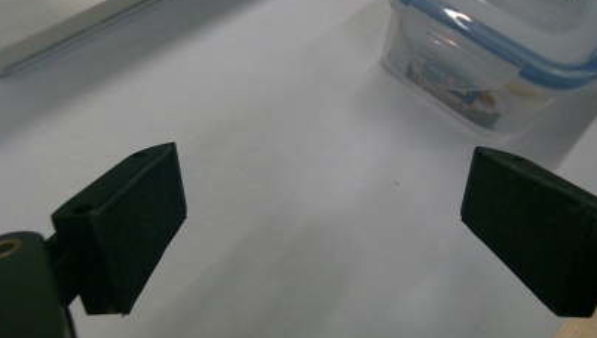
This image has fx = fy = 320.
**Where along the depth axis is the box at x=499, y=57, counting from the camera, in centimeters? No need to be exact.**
Around 12 centimeters.

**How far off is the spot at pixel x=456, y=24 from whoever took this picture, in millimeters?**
Around 124 millimeters.

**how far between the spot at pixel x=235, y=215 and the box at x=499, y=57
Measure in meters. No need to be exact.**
Looks like 0.12 meters.

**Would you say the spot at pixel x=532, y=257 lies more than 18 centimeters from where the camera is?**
No

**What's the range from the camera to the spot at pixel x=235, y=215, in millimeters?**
Around 140 millimeters.

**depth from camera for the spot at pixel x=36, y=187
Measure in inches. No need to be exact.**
Somewhere near 6 inches.

